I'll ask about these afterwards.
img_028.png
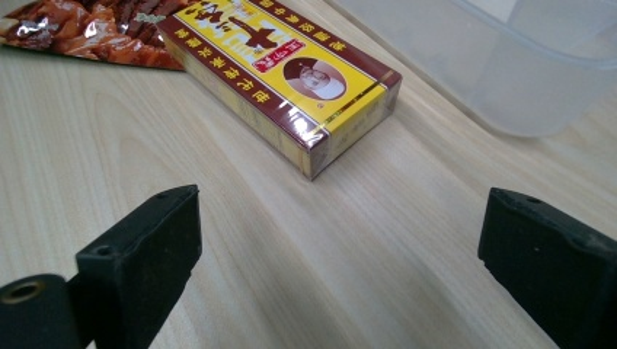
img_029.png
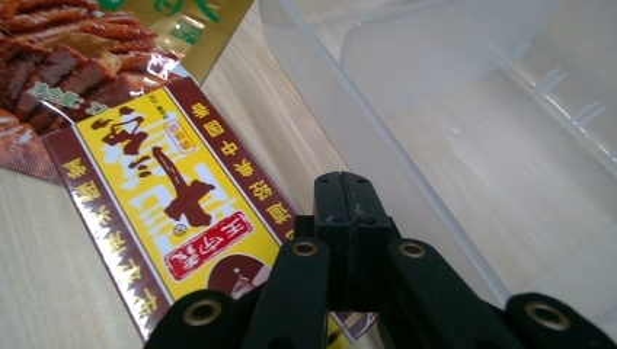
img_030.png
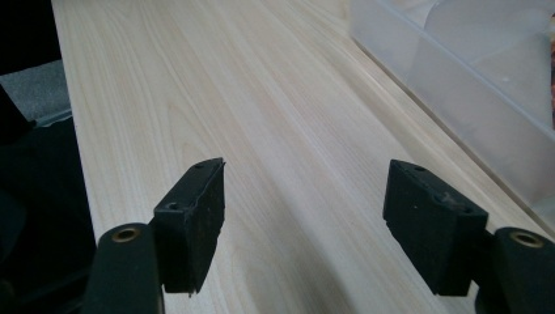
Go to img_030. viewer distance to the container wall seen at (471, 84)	14.0 cm
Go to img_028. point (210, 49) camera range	15.4 cm
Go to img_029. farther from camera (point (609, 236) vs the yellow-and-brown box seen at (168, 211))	Point (609, 236)
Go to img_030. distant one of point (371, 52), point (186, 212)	Point (371, 52)
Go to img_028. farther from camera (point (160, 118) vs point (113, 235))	Point (160, 118)
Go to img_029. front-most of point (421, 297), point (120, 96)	Point (421, 297)
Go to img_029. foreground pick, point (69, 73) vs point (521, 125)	Point (69, 73)
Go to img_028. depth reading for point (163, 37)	17.1 cm
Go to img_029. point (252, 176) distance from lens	11.3 cm
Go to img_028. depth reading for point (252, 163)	15.0 cm
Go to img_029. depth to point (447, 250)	9.5 cm
